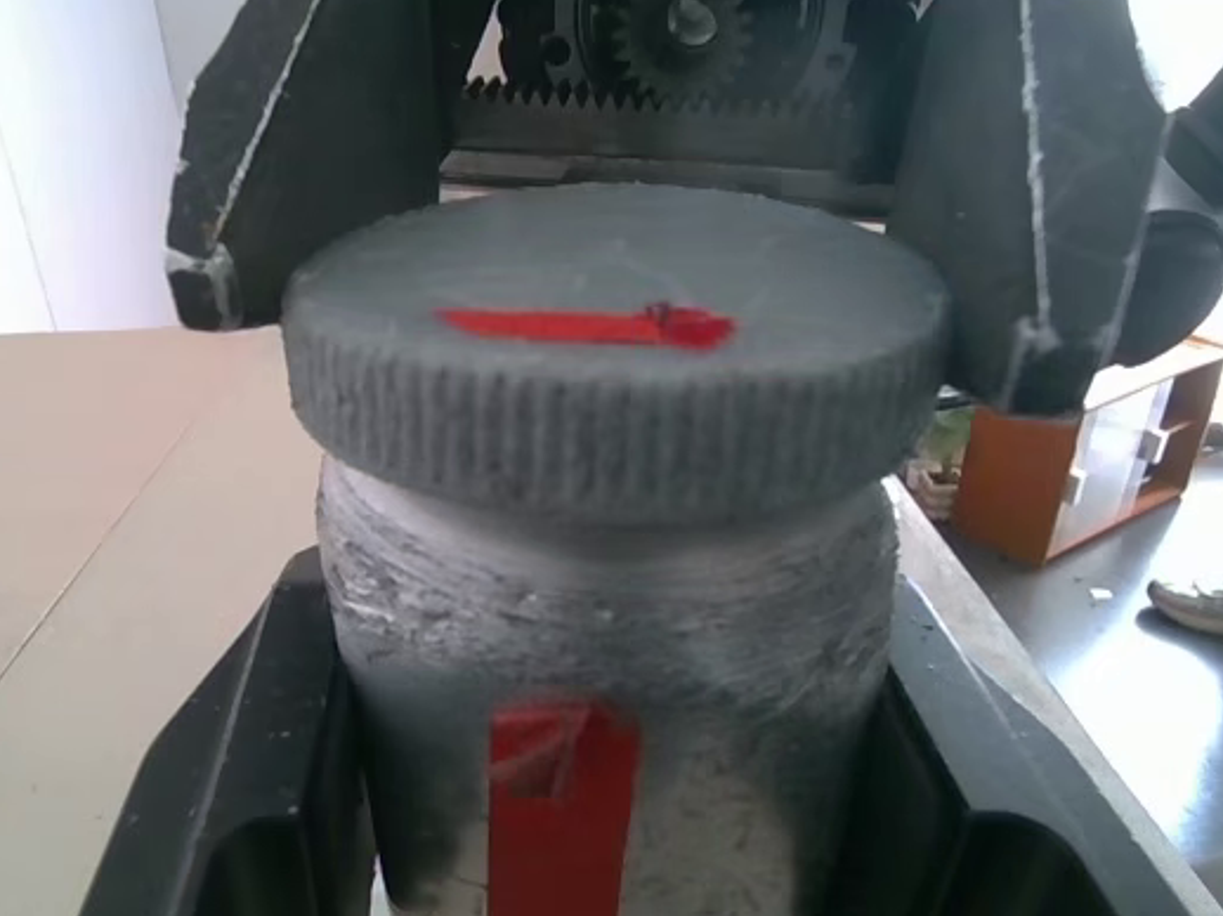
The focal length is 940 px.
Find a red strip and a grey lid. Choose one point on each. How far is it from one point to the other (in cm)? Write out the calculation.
Red strip: at (560, 756), depth ≈ 6.0 cm
Grey lid: at (744, 447), depth ≈ 5.2 cm
Difference in the image plane ≈ 2.2 cm
Depth difference = 6.0 - 5.2 = 0.8 cm
Total distance = √(difference in the image plane² + depth difference²) = √(2.2² + 0.8²) = 2.3 cm
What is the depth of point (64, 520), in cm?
45.5
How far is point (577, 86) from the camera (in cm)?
11.0
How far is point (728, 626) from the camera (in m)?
0.058
